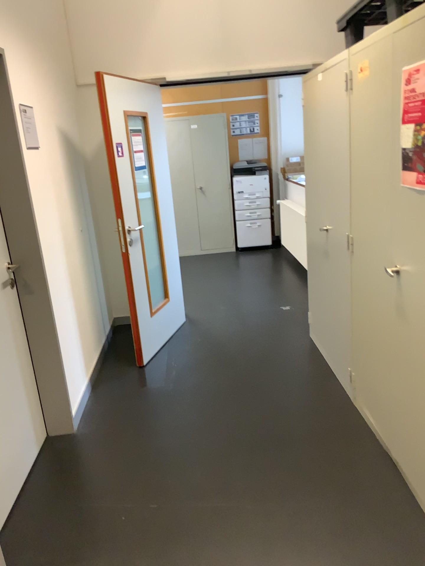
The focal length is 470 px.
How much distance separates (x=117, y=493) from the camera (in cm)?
217

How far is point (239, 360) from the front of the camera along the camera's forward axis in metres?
3.37

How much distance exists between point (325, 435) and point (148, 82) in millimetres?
2837

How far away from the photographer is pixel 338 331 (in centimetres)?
281

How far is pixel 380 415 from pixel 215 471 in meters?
0.84

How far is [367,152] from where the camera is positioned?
2.10 metres

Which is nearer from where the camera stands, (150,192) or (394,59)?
(394,59)

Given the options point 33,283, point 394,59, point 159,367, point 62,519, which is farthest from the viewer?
point 159,367

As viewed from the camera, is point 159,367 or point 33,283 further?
point 159,367

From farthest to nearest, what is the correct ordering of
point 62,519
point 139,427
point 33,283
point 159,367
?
1. point 159,367
2. point 139,427
3. point 33,283
4. point 62,519

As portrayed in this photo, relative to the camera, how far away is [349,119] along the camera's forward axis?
226 centimetres

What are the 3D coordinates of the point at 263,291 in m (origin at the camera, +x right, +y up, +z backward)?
(0.54, -0.16, -4.91)

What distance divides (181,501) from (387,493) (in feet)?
2.94

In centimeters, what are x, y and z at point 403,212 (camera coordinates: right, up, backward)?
(73, 25, -179)

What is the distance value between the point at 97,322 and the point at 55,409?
112 centimetres

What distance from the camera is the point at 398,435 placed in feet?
6.76

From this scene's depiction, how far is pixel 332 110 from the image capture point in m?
2.60

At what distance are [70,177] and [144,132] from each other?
62 centimetres

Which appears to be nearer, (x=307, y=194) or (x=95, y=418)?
(x=95, y=418)

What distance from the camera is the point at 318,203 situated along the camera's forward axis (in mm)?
3010

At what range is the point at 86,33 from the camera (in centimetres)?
364

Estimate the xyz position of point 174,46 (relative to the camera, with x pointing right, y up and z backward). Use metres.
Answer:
(-0.29, 1.83, -3.71)

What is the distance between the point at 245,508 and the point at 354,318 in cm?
112
